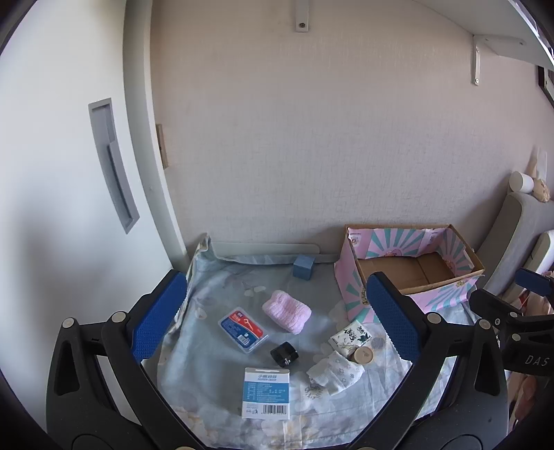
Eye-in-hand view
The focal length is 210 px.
**How far is the surface at (387, 187) from me, looking through this camera in metres? Leave out the unit.**
0.379

**Depth estimate for the surface at (106, 251), please. (Unit: metres) Leave out the unit.**
0.240

**Tell me the distance from the viewpoint to the surface at (316, 335). (Unit: metres) Leave out the unit.**
0.367

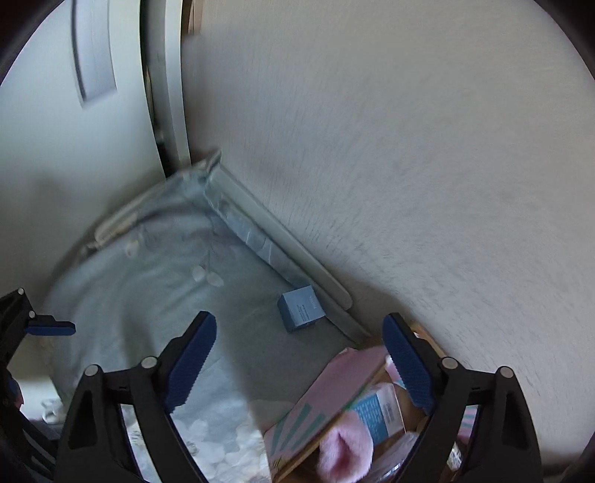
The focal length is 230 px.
**How far is the surface at (214, 232) from me, looking through this camera in metres? Leave out the unit.**
0.269

**Depth estimate for the surface at (103, 242), please. (Unit: metres) Leave out the unit.**
0.222

**Tell me the distance from the viewpoint to the surface at (133, 267). (Unit: metres) Leave out the unit.**
0.225

